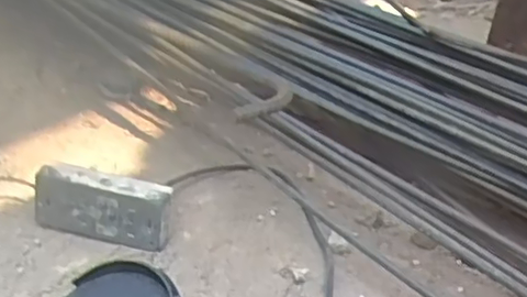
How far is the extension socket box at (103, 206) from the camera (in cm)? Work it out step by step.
Edges: (35, 191), (168, 221)
Actual size ≈ 13.9 cm
Size in pixels = √((168 - 35)² + (221 - 191)²) = 136 px
Focal length ≈ 670 px
Distance = focal length · actual size / size in pixels = 670 · 13.9 / 136 = 68.5 cm
